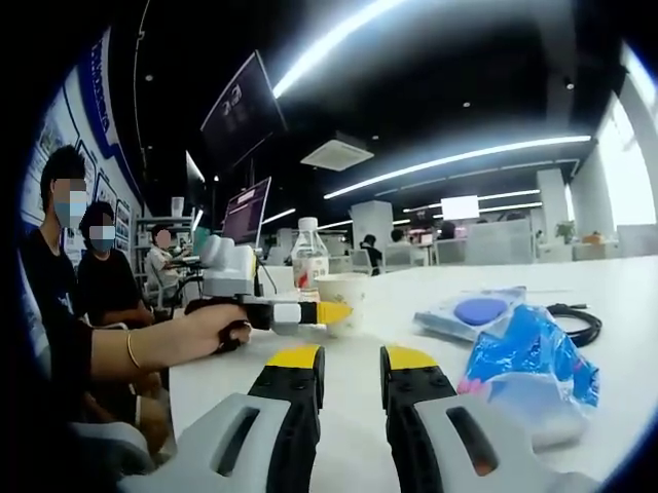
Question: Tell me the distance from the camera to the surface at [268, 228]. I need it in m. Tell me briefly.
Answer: Estimated at 5.17 m.

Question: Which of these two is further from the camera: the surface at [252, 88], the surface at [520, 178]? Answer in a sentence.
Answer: The surface at [520, 178] is deeper.

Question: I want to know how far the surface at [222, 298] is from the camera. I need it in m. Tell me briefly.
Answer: About 0.22 m.

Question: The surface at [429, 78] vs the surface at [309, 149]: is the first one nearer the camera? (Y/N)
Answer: Y.

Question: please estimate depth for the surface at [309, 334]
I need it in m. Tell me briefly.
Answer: Close to 0.31 m.

